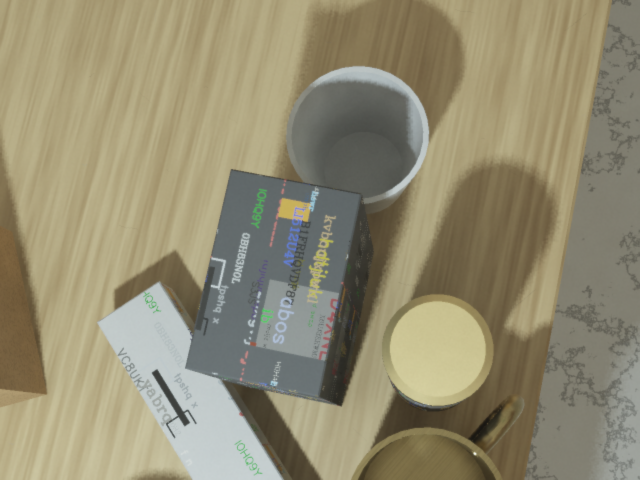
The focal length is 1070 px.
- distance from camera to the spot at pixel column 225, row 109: 67.9 centimeters
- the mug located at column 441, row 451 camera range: 62.6 centimeters
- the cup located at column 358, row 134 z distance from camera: 66.4 centimeters
